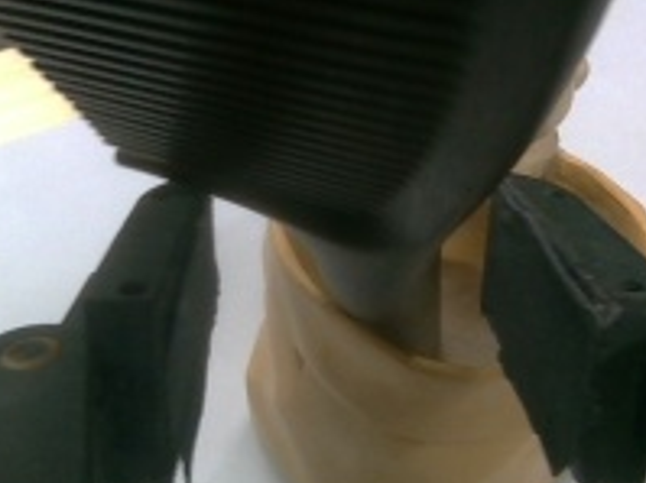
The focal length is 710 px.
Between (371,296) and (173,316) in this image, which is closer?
(173,316)

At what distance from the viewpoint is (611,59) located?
36.6 cm

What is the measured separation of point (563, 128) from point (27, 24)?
0.929 feet

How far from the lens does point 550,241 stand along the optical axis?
0.084 meters

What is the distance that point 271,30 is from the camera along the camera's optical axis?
5.4cm

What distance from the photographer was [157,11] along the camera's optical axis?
2.19 inches

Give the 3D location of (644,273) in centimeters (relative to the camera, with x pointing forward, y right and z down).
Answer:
(7.8, 3.4, 0.3)

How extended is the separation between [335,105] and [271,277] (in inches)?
2.92

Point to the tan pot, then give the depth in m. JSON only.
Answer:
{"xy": [407, 448], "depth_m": 0.127}

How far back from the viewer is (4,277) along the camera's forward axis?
0.690ft

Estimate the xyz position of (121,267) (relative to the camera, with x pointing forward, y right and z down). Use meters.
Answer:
(0.076, -0.022, 0.003)

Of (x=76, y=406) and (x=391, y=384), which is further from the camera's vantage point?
(x=391, y=384)

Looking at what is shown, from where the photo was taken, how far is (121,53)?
63mm

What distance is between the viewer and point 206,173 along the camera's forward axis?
80 millimetres

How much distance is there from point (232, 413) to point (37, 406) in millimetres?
132

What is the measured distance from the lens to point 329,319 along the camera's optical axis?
4.66 inches

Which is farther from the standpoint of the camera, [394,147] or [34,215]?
[34,215]
